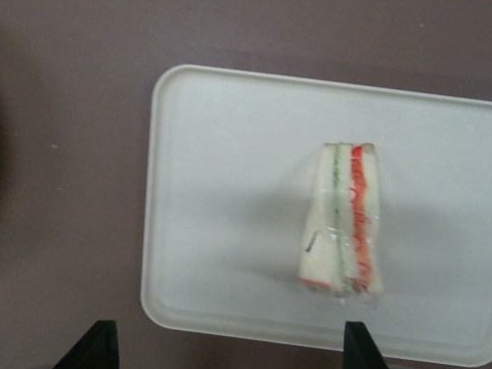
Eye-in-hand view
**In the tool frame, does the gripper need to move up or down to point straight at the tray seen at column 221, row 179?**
up

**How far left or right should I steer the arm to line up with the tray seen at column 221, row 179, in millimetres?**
left by 27 mm

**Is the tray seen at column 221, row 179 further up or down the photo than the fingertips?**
up

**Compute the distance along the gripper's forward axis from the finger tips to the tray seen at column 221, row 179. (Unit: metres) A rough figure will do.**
0.22 m

